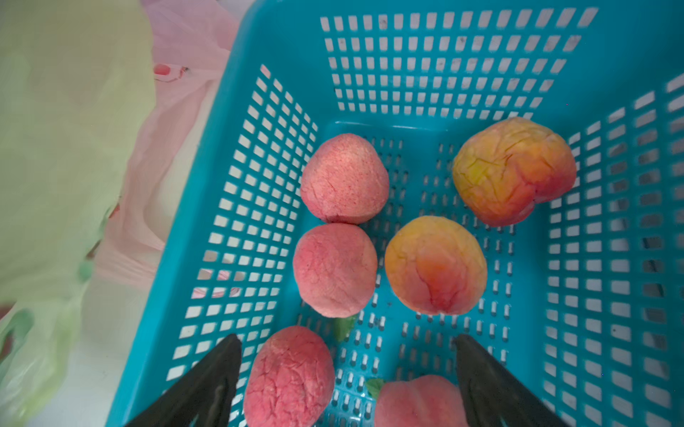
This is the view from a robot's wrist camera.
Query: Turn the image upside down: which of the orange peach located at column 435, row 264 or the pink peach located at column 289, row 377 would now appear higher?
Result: The pink peach
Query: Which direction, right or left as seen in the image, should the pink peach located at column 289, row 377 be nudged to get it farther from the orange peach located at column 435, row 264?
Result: Left
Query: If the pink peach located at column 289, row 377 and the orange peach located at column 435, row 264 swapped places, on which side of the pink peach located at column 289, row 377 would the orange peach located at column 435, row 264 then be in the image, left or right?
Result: Left
